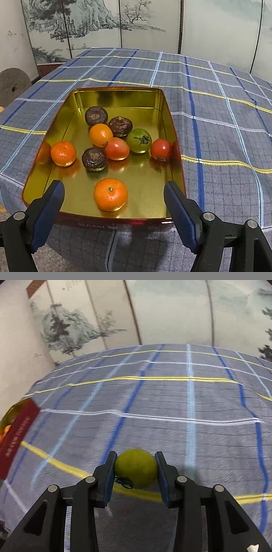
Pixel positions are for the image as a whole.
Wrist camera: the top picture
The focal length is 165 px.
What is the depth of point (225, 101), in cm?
33.9
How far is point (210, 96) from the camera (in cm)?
35.6
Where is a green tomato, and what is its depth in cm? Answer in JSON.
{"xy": [139, 140], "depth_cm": 22.3}
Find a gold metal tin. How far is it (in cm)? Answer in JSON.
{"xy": [121, 97], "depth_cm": 31.1}
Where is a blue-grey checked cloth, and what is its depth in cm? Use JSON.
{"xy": [233, 129], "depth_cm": 27.0}
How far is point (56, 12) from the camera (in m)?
1.047
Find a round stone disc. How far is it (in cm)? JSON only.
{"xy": [9, 87], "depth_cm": 129.0}
